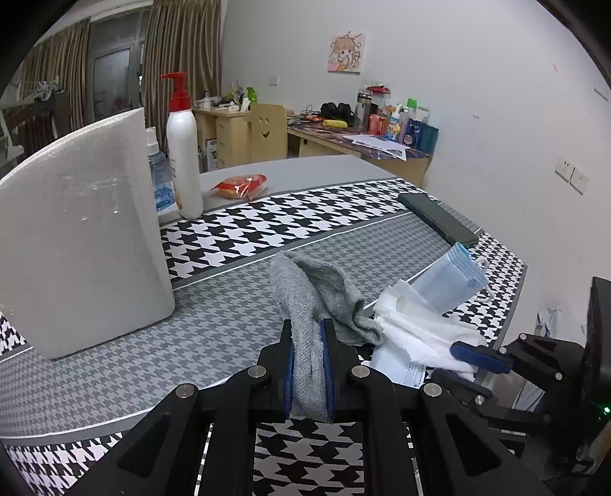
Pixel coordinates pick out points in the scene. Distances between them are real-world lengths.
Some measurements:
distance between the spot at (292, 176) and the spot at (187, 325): 13.7 in
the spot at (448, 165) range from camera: 36.5 in
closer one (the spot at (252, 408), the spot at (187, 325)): the spot at (252, 408)
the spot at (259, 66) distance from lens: 69.2 in
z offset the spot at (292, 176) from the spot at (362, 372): 14.0 in
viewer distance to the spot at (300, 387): 3.1 in
